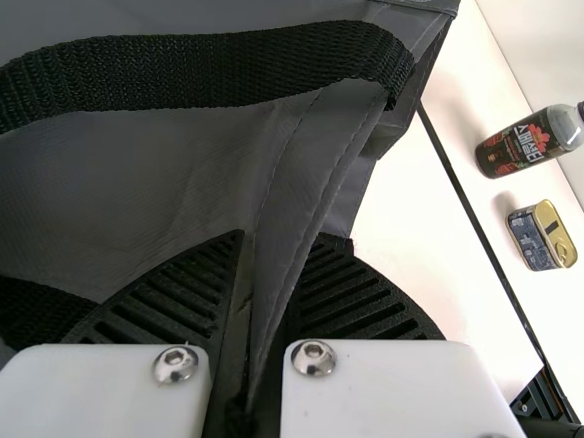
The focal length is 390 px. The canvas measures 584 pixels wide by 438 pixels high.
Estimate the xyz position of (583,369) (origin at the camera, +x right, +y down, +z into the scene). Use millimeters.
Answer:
(430, 222, 574)

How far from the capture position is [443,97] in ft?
1.944

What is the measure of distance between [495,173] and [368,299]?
0.559 meters

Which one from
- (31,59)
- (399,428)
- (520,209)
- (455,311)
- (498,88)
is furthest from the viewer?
(498,88)

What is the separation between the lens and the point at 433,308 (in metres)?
0.465

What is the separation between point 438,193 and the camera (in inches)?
20.66

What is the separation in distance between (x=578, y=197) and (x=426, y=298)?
1.482 ft

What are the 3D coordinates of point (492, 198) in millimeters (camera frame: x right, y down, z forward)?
(301, -31, 580)

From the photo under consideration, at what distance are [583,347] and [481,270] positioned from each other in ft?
0.765

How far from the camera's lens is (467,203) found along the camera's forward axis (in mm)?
547

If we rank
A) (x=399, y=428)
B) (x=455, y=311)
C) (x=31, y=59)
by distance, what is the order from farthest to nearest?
(x=455, y=311)
(x=31, y=59)
(x=399, y=428)

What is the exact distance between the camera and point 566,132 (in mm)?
486

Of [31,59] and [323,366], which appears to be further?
[31,59]

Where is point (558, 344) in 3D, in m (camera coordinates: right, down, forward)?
(0.385, 0.181, 0.562)

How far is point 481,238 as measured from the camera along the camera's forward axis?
542mm

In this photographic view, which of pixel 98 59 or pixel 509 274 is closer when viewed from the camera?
pixel 98 59

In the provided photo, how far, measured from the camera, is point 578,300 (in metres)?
0.616

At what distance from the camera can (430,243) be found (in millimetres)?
492

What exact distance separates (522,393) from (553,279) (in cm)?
19.9

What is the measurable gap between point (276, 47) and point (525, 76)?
729 mm

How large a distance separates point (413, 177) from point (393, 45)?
390 millimetres

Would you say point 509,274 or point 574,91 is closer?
point 509,274

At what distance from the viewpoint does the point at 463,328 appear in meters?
0.478
